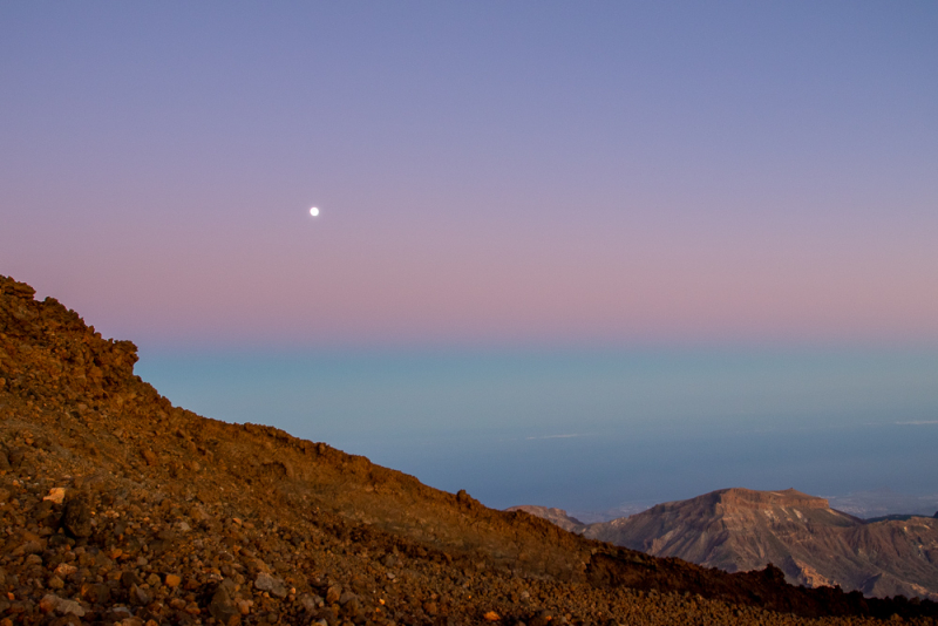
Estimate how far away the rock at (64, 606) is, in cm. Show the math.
Edge pixels: (39, 604), (84, 610)
True span ≈ 40.3 cm
Apparent span = √((84 − 39)² + (610 − 604)²) = 45 px
Focal length ≈ 650 px
Distance from the camera = focal length × true span / apparent span = 650 × 40.3 / 45 = 582.1 cm
